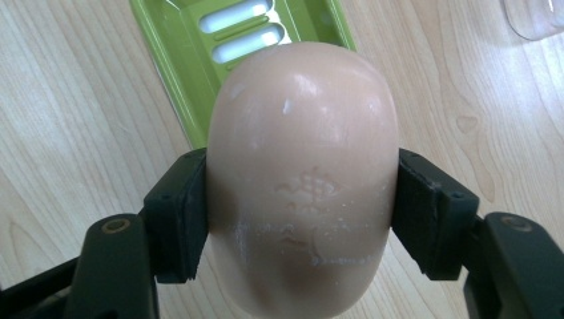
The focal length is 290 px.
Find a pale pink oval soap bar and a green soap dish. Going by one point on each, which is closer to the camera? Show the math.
Pale pink oval soap bar: at (302, 160), depth ≈ 7.4 cm
Green soap dish: at (202, 33), depth ≈ 16.0 cm
Comparison: 7.4 < 16.0
Closer: pale pink oval soap bar
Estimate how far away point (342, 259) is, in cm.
8.2
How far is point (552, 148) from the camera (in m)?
0.196
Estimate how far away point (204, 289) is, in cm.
18.0
